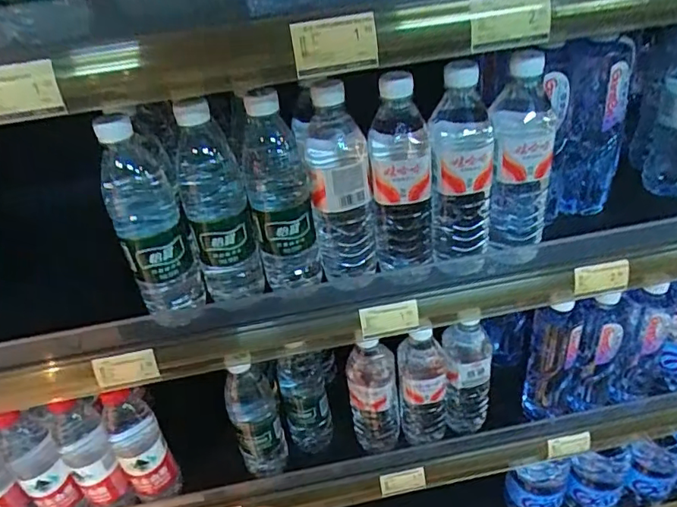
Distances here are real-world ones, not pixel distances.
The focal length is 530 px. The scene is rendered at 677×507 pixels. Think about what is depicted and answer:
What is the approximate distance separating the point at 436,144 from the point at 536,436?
1.577 feet

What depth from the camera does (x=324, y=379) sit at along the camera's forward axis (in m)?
0.76

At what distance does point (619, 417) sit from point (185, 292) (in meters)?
0.66

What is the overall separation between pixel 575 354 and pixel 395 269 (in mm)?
307

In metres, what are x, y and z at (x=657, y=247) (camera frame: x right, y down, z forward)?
(0.369, -0.007, 0.607)

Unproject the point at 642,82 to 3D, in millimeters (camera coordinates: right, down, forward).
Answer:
(414, -233, 716)

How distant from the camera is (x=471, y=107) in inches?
21.02

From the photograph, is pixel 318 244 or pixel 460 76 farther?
pixel 318 244

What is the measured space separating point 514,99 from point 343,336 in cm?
31.1

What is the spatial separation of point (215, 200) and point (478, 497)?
2.636 feet

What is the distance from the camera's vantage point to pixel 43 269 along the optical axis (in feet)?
1.77

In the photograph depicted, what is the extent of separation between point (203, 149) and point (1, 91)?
18.8cm

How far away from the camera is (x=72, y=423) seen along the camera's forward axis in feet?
2.22

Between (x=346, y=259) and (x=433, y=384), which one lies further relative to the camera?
(x=433, y=384)

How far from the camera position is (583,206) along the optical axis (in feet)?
2.22

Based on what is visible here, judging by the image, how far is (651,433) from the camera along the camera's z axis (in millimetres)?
816

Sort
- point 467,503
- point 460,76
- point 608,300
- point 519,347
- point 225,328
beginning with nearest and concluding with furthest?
point 460,76 → point 225,328 → point 608,300 → point 519,347 → point 467,503

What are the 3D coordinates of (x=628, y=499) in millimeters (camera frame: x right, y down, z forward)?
(522, 444, 947)

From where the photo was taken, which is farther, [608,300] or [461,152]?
[608,300]

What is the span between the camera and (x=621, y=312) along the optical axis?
0.70 metres

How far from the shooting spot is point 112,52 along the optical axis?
410mm

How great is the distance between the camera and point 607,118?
592mm

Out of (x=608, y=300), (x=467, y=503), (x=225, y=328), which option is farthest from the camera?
(x=467, y=503)
